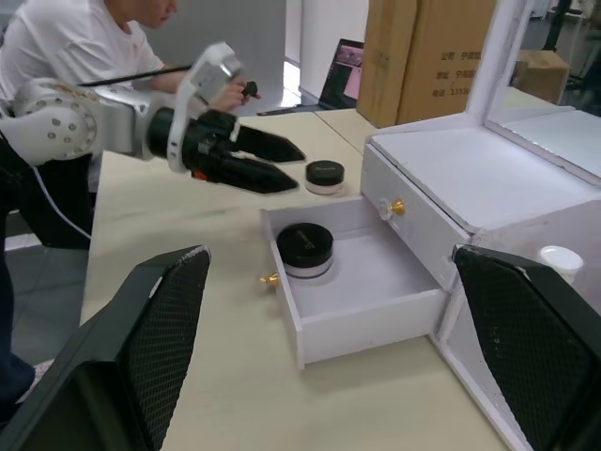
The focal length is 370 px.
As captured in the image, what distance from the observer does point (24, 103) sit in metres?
0.288

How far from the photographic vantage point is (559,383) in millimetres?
65

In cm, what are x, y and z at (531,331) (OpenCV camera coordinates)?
(4.5, 2.1, 7.1)

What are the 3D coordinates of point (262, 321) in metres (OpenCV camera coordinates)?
(-0.034, 0.084, 0.313)

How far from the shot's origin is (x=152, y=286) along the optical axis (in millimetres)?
71

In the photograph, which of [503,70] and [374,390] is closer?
[374,390]

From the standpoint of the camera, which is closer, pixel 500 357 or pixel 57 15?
pixel 500 357

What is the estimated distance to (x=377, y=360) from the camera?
11.29 inches

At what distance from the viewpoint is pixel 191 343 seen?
0.086m

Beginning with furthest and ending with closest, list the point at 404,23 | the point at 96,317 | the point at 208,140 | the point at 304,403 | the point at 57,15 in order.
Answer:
the point at 57,15 > the point at 404,23 > the point at 208,140 > the point at 304,403 > the point at 96,317

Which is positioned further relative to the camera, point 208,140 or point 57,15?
point 57,15

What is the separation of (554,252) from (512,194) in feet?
0.189

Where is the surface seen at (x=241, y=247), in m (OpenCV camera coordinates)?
(-0.064, 0.026, 0.390)

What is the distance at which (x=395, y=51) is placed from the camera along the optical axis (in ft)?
1.975

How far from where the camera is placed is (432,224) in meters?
0.265

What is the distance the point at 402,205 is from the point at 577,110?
248 mm

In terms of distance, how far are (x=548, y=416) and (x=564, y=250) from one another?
0.185 meters

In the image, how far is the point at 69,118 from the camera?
0.294 metres

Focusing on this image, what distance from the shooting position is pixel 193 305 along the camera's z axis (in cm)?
8.8

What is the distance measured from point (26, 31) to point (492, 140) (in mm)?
1005

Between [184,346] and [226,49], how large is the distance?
0.907 ft

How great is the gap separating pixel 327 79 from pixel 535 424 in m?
1.289

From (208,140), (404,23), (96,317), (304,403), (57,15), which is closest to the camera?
(96,317)
